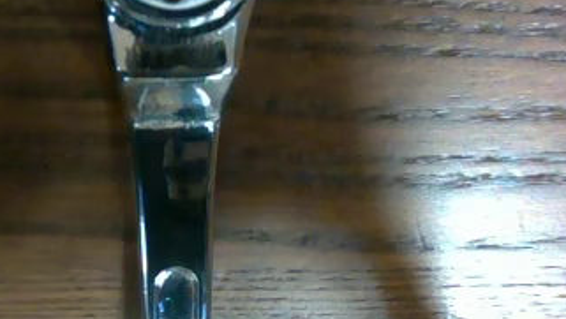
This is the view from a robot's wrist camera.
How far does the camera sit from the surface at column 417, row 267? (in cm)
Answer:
Approximately 9.4 cm.
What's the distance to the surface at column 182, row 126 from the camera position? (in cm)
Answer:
Looks like 7.2 cm.
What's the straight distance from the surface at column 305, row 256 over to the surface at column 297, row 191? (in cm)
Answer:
Close to 1.1 cm.
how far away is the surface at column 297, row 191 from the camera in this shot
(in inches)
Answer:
Estimated at 3.3 in.
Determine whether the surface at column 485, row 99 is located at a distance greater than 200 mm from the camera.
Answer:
no
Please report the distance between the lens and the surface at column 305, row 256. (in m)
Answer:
About 0.089 m from the camera.
